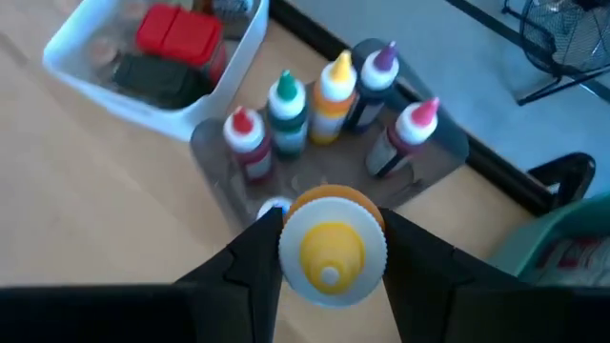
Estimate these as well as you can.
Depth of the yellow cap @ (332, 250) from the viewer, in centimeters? The yellow cap @ (332, 250) sits about 7.4 cm away.
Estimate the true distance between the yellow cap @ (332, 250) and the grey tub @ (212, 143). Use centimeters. 19.3 cm or so.
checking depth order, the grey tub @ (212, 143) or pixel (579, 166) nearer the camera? It looks like the grey tub @ (212, 143) is nearer.
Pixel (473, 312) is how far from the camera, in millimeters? Somewhere near 54 mm.
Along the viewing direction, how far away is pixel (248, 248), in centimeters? I'd say 7.4 cm.
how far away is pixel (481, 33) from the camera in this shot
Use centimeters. Depth: 144.1 cm.
